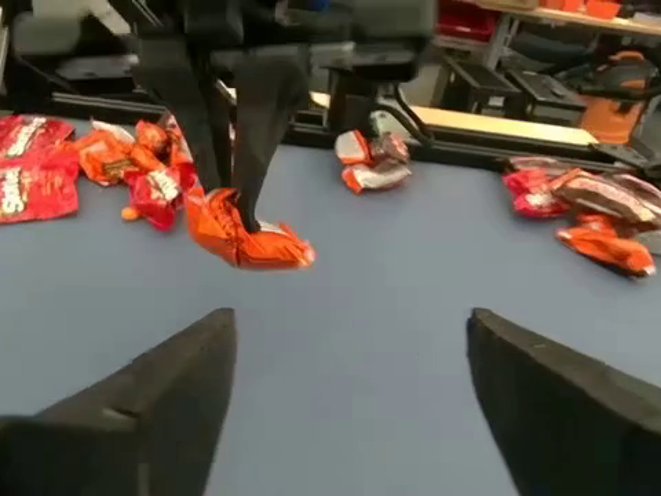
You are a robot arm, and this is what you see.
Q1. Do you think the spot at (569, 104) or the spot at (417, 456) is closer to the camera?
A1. The spot at (417, 456)

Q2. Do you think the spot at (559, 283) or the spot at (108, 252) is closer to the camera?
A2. The spot at (108, 252)

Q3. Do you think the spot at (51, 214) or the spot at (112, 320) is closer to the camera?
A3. The spot at (112, 320)

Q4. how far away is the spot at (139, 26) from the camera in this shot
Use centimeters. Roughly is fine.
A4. 19 cm

